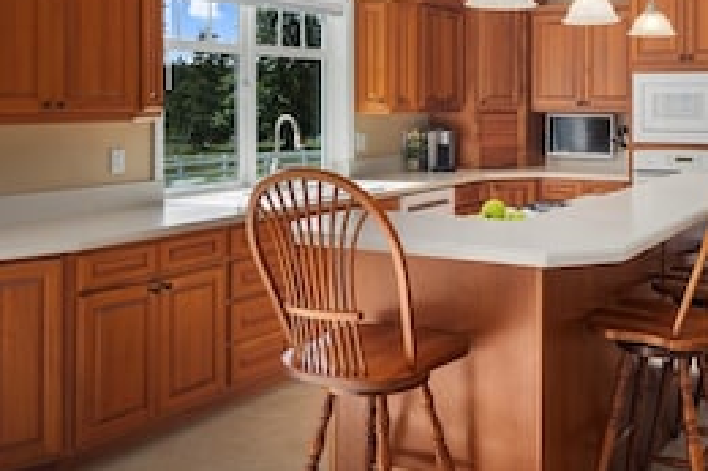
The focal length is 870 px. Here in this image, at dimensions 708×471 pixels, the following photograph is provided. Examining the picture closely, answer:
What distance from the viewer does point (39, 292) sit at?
3.53 meters

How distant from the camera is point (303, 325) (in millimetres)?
2455

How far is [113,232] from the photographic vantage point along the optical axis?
12.4ft

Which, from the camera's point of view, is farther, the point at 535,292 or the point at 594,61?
the point at 594,61

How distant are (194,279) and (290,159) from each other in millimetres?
1696

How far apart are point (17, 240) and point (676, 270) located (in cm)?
253

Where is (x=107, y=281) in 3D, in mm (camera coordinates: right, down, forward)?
(-942, 166, 3739)

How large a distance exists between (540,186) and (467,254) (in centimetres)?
392

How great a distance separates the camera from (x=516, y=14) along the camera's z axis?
6394mm

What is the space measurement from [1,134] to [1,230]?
0.40 metres

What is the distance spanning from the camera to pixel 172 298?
158 inches

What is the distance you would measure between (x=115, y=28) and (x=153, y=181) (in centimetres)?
92

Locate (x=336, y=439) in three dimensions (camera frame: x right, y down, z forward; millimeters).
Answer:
(-36, 647, 2945)

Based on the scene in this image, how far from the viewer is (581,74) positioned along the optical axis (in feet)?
20.4

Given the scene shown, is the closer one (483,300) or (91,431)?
(483,300)

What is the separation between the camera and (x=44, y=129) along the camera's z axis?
4.15 metres

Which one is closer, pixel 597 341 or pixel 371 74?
pixel 597 341

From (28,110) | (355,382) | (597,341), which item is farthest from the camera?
(28,110)

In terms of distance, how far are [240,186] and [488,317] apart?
2.97 meters

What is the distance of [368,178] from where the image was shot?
6047 millimetres

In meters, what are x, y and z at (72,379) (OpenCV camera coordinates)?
(-1.04, 0.53, 3.67)

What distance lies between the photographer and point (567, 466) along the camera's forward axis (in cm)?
266

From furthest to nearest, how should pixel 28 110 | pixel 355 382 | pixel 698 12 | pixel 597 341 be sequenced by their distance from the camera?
pixel 698 12 → pixel 28 110 → pixel 597 341 → pixel 355 382
